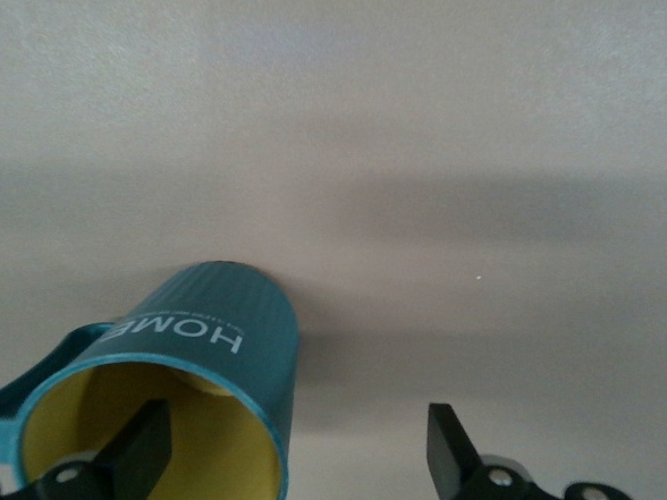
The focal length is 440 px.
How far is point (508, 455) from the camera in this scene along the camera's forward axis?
0.799 feet

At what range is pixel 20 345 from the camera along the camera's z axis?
0.23 m

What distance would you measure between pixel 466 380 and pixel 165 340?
0.525ft

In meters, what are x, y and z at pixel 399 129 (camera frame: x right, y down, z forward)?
(0.029, -0.053, 0.194)

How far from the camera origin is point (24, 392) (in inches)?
6.15

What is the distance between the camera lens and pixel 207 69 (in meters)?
0.19

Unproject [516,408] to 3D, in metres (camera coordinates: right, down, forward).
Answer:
(0.099, 0.085, 0.235)

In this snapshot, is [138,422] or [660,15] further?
[660,15]

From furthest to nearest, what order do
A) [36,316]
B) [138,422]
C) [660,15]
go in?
1. [36,316]
2. [660,15]
3. [138,422]

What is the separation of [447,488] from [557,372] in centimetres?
13.8

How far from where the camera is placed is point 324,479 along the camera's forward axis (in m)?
0.25

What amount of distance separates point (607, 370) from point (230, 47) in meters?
0.24

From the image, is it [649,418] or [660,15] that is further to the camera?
[649,418]

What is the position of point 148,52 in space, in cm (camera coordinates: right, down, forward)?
(-7.9, -8.5, 18.7)

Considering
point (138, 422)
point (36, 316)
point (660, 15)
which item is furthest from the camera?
point (36, 316)

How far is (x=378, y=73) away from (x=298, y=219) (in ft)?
0.24

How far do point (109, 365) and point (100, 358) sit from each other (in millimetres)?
60

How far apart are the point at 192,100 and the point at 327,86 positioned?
60mm

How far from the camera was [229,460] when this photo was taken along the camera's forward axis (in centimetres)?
18.6

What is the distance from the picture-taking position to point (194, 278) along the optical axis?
19.0cm

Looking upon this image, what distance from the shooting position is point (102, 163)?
0.658 feet

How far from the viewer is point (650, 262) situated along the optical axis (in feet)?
0.69

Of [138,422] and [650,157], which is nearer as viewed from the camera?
[138,422]
